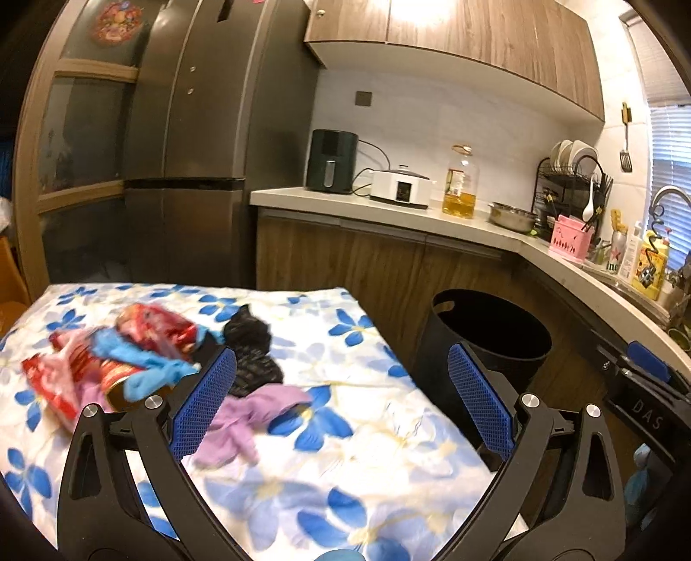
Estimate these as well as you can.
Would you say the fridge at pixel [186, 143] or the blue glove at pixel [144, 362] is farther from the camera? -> the fridge
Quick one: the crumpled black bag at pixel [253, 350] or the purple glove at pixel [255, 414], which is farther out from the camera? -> the crumpled black bag
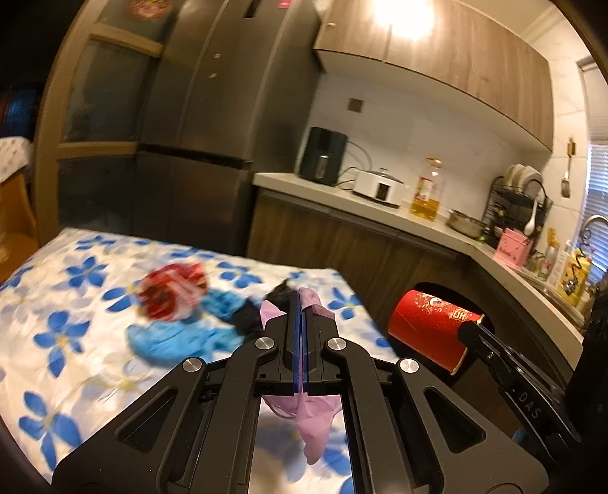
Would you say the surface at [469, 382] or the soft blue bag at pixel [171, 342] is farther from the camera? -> the surface at [469, 382]
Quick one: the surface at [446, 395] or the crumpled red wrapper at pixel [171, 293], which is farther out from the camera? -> the crumpled red wrapper at pixel [171, 293]
